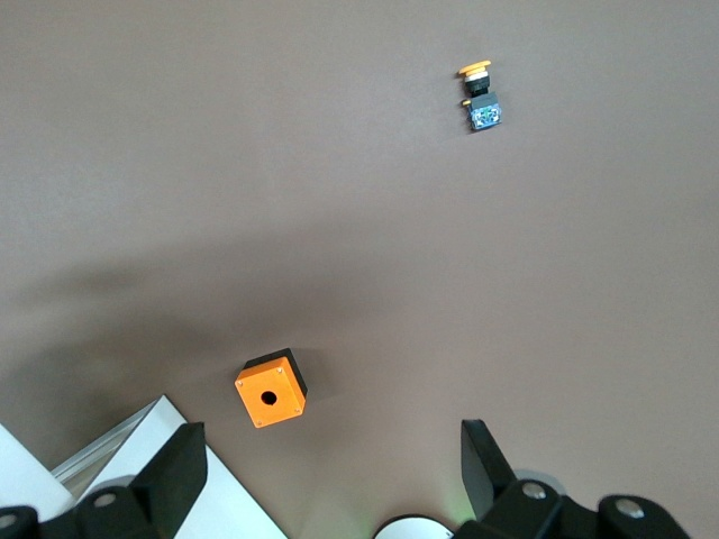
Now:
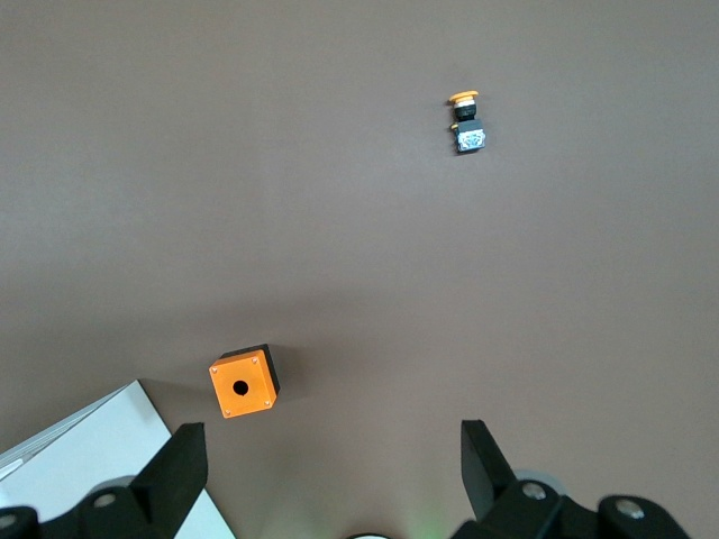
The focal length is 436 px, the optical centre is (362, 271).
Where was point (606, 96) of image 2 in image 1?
[634, 48]
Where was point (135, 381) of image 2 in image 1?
[163, 396]
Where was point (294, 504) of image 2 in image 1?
[334, 495]
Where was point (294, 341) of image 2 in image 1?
[317, 343]
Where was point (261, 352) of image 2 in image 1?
[284, 359]
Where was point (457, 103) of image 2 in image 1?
[468, 76]
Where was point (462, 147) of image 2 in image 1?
[476, 125]
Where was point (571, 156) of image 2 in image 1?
[596, 121]
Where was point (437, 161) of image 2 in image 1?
[450, 141]
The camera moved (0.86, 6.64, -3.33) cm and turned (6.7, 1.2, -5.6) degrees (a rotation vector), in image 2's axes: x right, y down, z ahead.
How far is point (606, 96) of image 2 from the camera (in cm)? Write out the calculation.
Match in image 1: (634, 48)
Lens distortion: small
Corrected for the turn = (634, 48) rotated by (-6.7, -1.2, 5.6) degrees = (626, 136)
Disparity in y = 136 - 96 = 40 px
Pixels from centre = 136 - 271 = -135 px
Depth = (focal length * move down - pixels from centre * move ahead) / disparity = (436 * 6.64 - (-135) * (-3.33)) / 40 = (2895.04 - 449.55) / 40 = 2445.49 / 40 = 61.1 cm
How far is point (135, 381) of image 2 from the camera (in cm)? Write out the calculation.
Match in image 1: (163, 396)
Lens distortion: small
Corrected for the turn = (163, 396) rotated by (-6.7, -1.2, 5.6) degrees = (129, 433)
Disparity in y = 433 - 381 = 52 px
Pixels from centre = 433 - 271 = 162 px
Depth = (focal length * move down - pixels from centre * move ahead) / disparity = (436 * 6.64 - 162 * (-3.33)) / 52 = (2895.04 - (-539.46)) / 52 = 3434.5 / 52 = 66.0 cm
